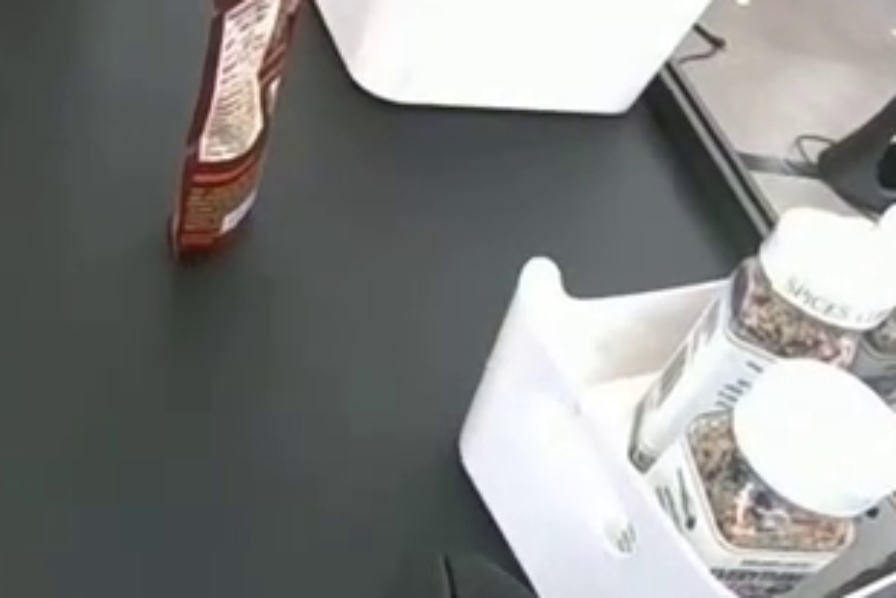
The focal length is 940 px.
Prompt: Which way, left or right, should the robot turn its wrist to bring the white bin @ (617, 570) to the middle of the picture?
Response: right

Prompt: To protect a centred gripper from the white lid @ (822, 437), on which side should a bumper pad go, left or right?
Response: right

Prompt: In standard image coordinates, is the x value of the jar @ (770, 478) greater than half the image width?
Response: yes

